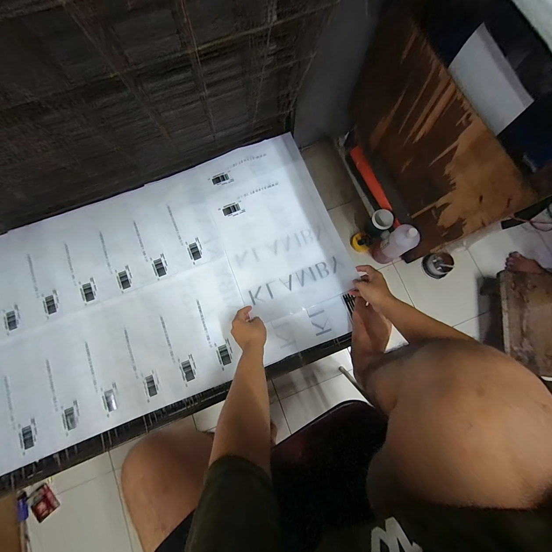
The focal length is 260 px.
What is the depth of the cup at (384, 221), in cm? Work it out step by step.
Edges: (370, 219), (394, 219)
Physical size ≈ 8.7 cm
Size in the image = 394 − 370 = 24 px
Depth = focal length × physical size ÷ size in the image = 260 × 8.7 ÷ 24 = 94.2 cm
